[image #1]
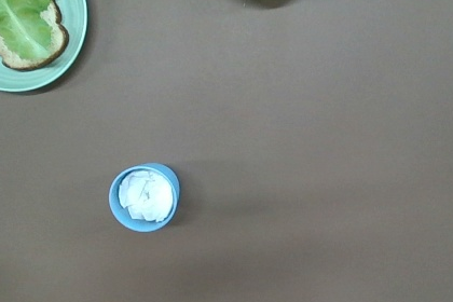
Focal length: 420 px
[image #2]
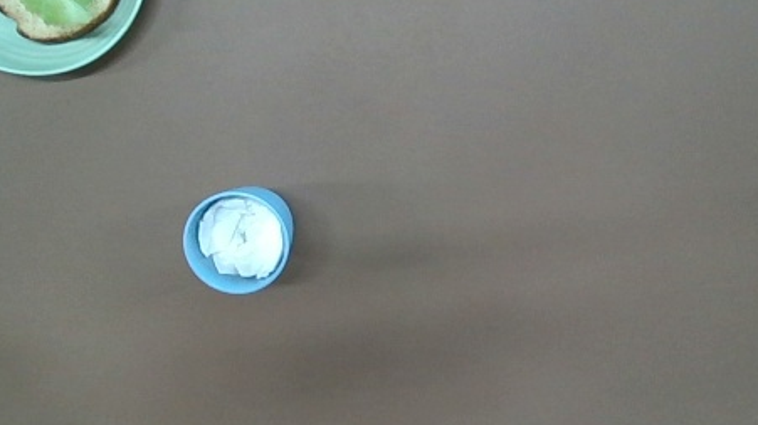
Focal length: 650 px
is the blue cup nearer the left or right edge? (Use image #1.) left
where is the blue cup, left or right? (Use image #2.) left
